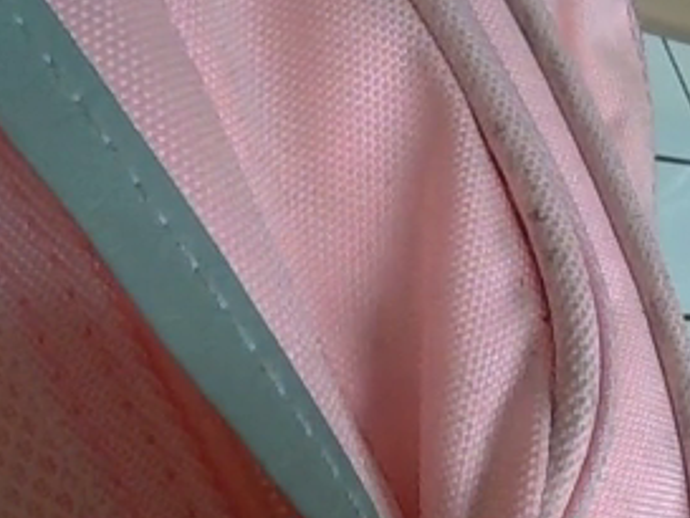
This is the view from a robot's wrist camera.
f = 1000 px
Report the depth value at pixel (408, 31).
0.101 metres.
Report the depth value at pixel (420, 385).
0.095 metres.
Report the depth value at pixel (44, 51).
0.083 metres.
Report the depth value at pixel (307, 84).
0.103 metres.
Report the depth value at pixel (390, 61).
0.101 metres.
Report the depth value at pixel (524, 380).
0.095 metres.
